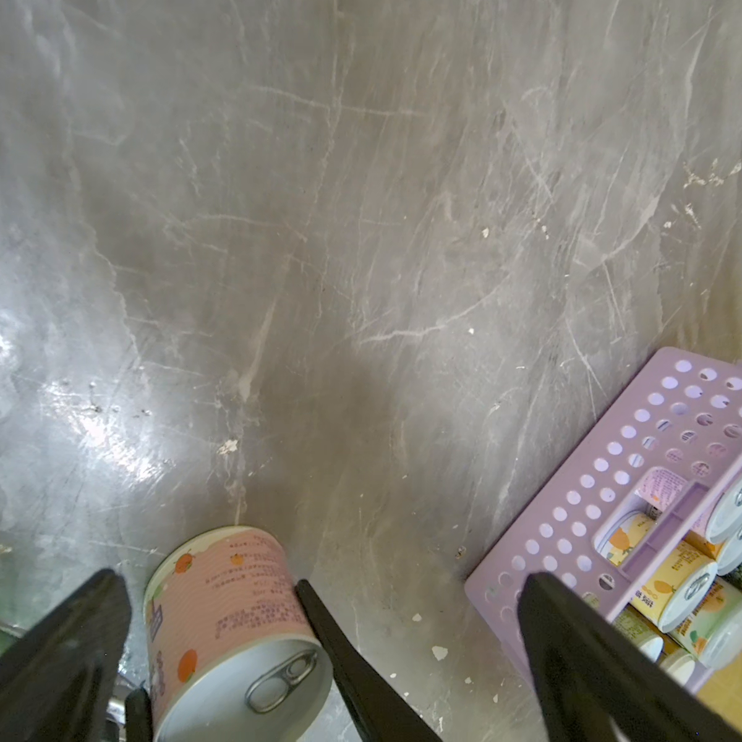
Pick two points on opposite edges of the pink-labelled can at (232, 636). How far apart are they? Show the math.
Real size ≈ 6.9 cm
Opposite edges: (149, 643), (312, 630)
Size in pixels = √((312 − 149)² + (643 − 630)²) = 164 px
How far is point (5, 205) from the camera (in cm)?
13.1
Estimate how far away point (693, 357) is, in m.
0.297
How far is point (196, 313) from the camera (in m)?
0.167
